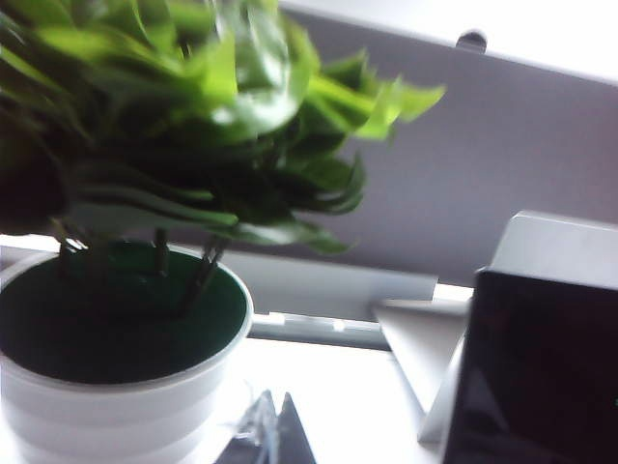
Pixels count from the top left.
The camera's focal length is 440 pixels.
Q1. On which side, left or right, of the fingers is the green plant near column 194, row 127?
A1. I'm going with left.

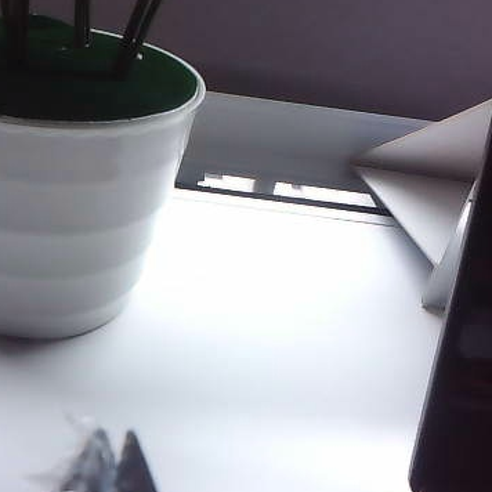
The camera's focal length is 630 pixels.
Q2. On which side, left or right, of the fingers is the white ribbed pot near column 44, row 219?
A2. I'm going with left.

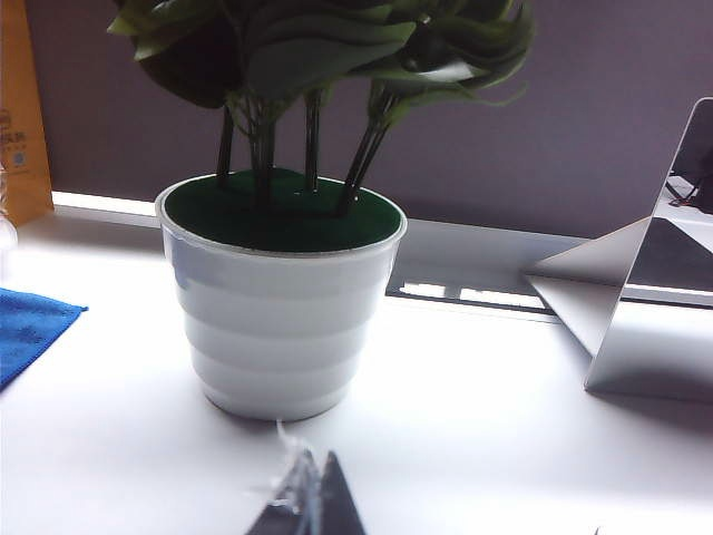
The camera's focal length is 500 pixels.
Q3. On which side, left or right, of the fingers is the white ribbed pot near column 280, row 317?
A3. I'm going with left.

